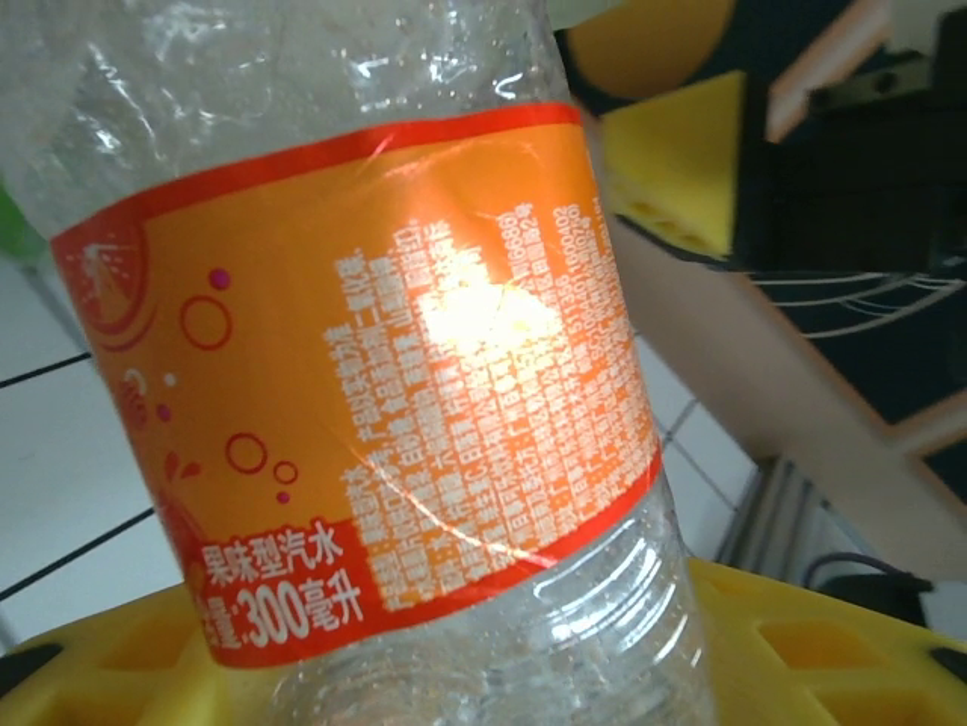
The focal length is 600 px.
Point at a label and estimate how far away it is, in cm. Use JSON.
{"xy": [360, 336], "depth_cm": 4.9}
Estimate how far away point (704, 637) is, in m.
0.07
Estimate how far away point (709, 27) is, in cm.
59.4
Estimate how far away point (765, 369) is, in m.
0.69
